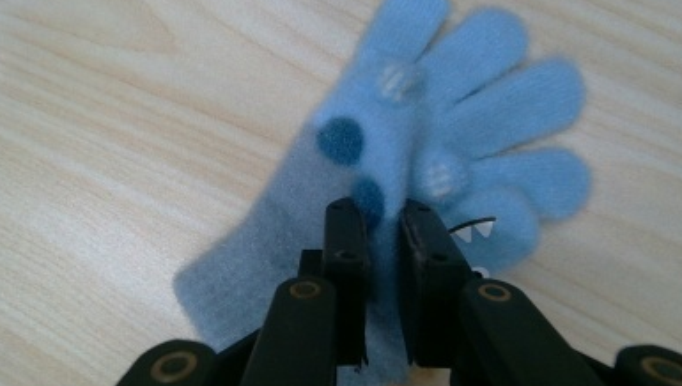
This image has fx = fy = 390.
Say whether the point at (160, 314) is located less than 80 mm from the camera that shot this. no
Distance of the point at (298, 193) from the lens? The point at (298, 193) sits about 93 mm away.
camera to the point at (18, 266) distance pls Around 119 mm.
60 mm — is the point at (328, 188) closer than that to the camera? no
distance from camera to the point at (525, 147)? Its depth is about 90 mm.
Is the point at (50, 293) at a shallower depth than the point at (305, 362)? no
